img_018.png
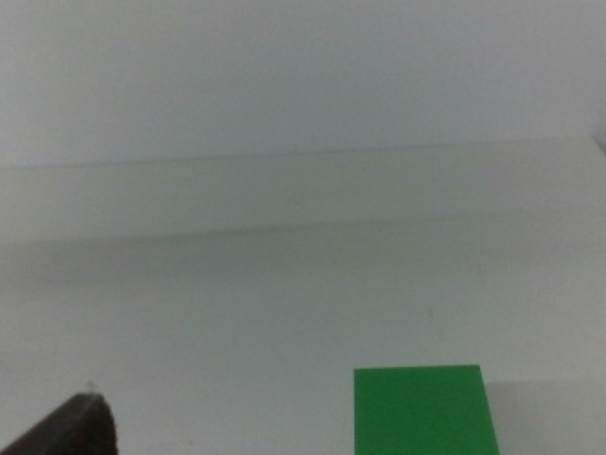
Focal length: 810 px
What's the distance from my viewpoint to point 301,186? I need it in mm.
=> 602 millimetres
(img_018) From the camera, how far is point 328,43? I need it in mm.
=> 613 millimetres
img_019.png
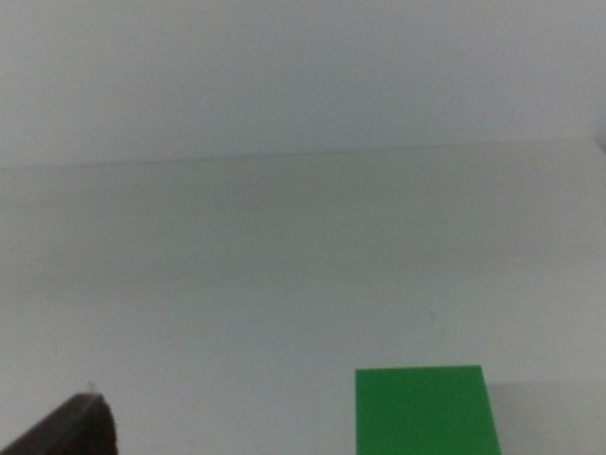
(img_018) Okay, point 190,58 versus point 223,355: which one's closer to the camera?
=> point 223,355
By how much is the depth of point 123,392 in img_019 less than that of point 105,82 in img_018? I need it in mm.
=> 217 millimetres
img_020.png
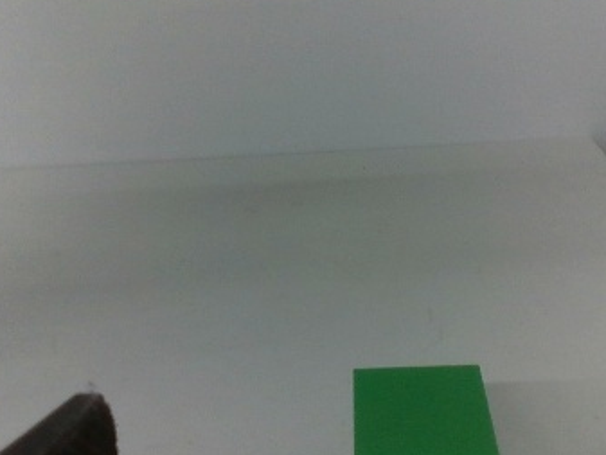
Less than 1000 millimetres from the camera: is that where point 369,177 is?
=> yes
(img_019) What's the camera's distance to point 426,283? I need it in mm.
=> 484 millimetres
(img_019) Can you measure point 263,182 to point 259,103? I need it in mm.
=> 69 millimetres
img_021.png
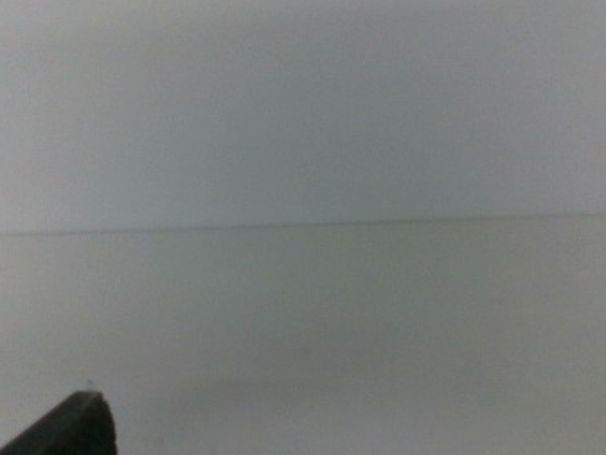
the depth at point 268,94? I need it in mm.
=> 596 millimetres
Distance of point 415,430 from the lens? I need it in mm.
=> 466 millimetres
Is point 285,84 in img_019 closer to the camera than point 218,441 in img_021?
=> no
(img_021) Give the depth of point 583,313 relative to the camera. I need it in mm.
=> 519 millimetres
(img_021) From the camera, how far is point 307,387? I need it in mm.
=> 507 millimetres
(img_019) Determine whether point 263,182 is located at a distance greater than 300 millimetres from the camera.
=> yes
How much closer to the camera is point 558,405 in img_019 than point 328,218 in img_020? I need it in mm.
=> 171 millimetres
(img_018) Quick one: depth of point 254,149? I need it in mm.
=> 655 millimetres
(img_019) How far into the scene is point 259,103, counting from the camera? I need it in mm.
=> 636 millimetres
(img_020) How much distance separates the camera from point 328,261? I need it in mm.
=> 510 millimetres
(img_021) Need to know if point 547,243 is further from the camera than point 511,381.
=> yes
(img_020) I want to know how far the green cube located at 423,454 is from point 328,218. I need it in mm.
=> 287 millimetres
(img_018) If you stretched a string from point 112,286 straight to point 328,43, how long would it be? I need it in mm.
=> 249 millimetres
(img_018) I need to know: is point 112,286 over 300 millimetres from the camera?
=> yes
